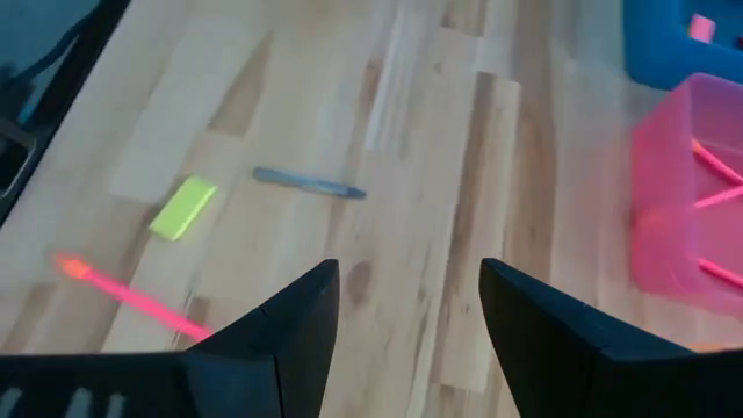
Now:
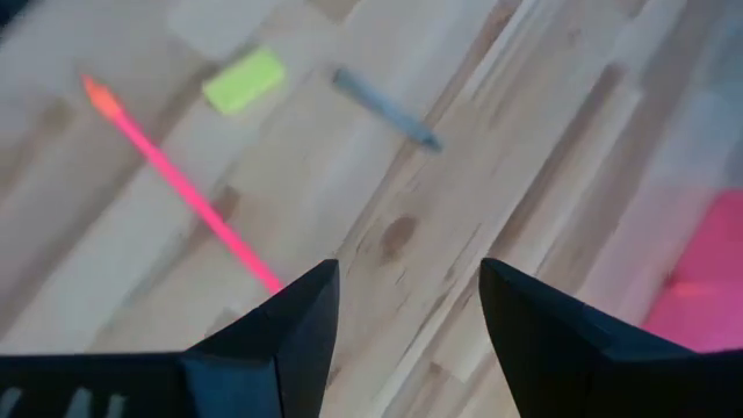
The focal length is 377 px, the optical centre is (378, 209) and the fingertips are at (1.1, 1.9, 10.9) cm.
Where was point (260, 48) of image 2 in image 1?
[189, 178]
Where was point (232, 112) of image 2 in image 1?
[181, 235]
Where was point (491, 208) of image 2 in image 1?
[433, 224]
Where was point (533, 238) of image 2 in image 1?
[485, 232]
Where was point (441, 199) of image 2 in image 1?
[384, 234]
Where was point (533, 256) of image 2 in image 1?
[492, 249]
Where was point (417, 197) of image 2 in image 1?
[362, 243]
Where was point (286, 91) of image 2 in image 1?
[220, 201]
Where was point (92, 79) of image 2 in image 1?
[60, 253]
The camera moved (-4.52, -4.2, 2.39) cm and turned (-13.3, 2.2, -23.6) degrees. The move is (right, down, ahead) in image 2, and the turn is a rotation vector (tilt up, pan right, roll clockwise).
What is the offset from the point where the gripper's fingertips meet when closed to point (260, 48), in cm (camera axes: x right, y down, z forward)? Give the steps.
In image 1: (189, 178)
Lens distortion: small
Corrected for the turn = (189, 178) rotated by (13.3, -2.2, 23.6) degrees = (206, 2)
Disparity in x = 206 - 260 = -54 px
Pixels from centre = 206 - 378 = -172 px
Depth = (focal length · move right - pixels from centre · move ahead) / disparity = (377 · (-4.52) - (-172) · 2.39) / (-54) = (-1704.04 - (-411.08)) / (-54) = -1292.96 / (-54) = 23.9 cm
Right of the camera = (x - centre x) · depth / focal length = (260 - 378) · 23.9 / 377 = -7.5 cm
Down from the camera = (y - centre y) · depth / focal length = (48 - 209) · 23.9 / 377 = -10.2 cm
Offset = (right, down, depth) - fingertips = (-7.5, -10.2, 23.9) - (1.1, 1.9, 10.9) = (-8.6, -12.1, 13.0) cm
Between the fingers? no
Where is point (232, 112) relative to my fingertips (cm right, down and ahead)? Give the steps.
In image 1: (181, 235)
Lens distortion: small
Corrected for the turn = (181, 235) rotated by (13.3, -2.2, 23.6) degrees = (180, 59)
Disparity in y = 59 - 112 = -53 px
Pixels from centre = 59 - 209 = -150 px
Depth = (focal length · move down - pixels from centre · move ahead) / disparity = (377 · (-4.2) - (-150) · 2.39) / (-53) = (-1583.4 - (-358.5)) / (-53) = -1224.9 / (-53) = 23.1 cm
Right of the camera = (x - centre x) · depth / focal length = (232 - 378) · 23.1 / 377 = -8.9 cm
Down from the camera = (y - centre y) · depth / focal length = (112 - 209) · 23.1 / 377 = -5.9 cm
Offset = (right, down, depth) - fingertips = (-8.9, -5.9, 23.1) - (1.1, 1.9, 10.9) = (-10.0, -7.8, 12.2) cm
Between the fingers? no
